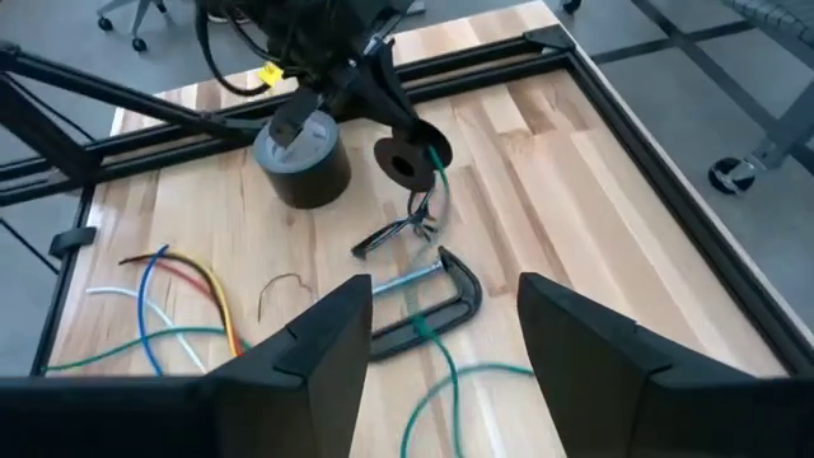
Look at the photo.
Operator: up or down in the picture so the gripper points at the black C-clamp at pixel column 464, row 300
Use a full sentence.
Robot: Going by the hand-eye camera, the hand must shift toward the black C-clamp at pixel column 464, row 300 down.
Operator: How much reach is still needed along the approach axis to get level with the black C-clamp at pixel column 464, row 300? Use a full sentence.
Robot: Along the gripper's pointing direction, the black C-clamp at pixel column 464, row 300 lies ahead of the fingertips by 0.276 metres.
Operator: Is the black C-clamp at pixel column 464, row 300 left or right of the robot hand? Use a full sentence.
Robot: With the gripper as reference, the black C-clamp at pixel column 464, row 300 sits to the right.
